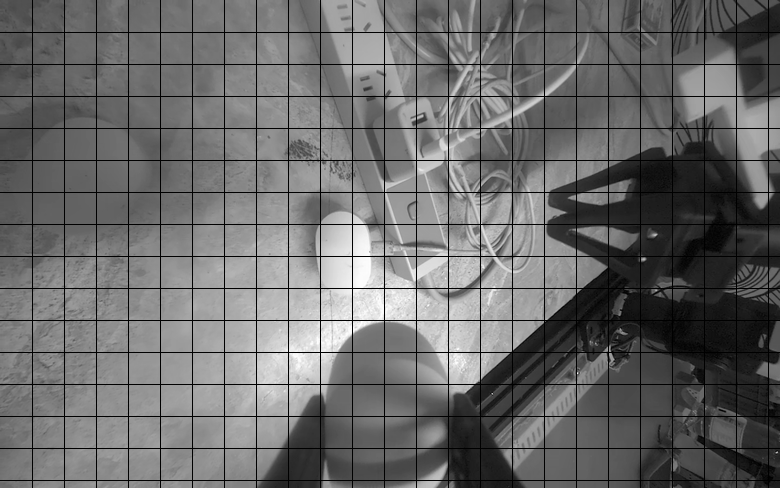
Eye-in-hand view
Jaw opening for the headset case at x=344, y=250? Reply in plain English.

Looks like 41 mm.

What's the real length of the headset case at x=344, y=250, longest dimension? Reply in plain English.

Around 59 mm, longest side.

